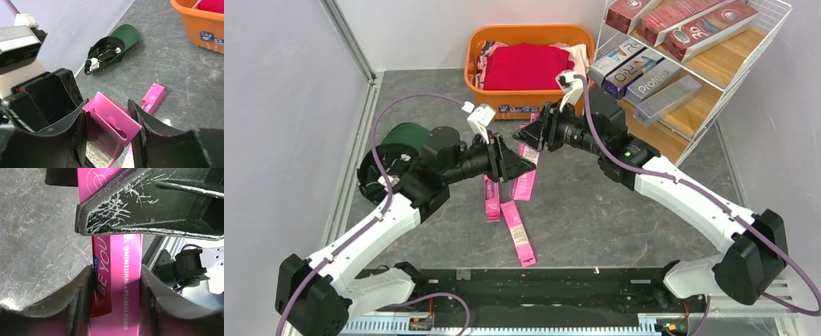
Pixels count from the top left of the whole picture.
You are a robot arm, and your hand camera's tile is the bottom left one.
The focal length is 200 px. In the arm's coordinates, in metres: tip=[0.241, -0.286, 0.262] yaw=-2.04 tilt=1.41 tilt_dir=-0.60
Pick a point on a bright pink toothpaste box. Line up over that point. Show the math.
Bright pink toothpaste box: at (116, 289)
Going straight down, the gripper lands at: (115, 268)
Offset right in the image ≈ -0.016 m
Offset up in the image ≈ -0.022 m
Image right, in the arm's axes = (cos(yaw), sin(yaw)) = (cos(-2.04), sin(-2.04)) = (-0.452, -0.892)
Image up, in the arm's axes = (-sin(yaw), cos(yaw)) = (0.892, -0.452)
Move = offset right * image right + offset up * image up = -0.016 * (-0.452, -0.892) + (-0.022) * (0.892, -0.452) = (-0.012, 0.024) m
Goal = tip + move = (0.241, -0.286) + (-0.012, 0.024) = (0.229, -0.262) m
Length of the move = sqrt((-0.012)^2 + 0.024^2) = 0.027 m
Lined up to begin with (within 0.02 m)? 0.027 >= 0.02, so no
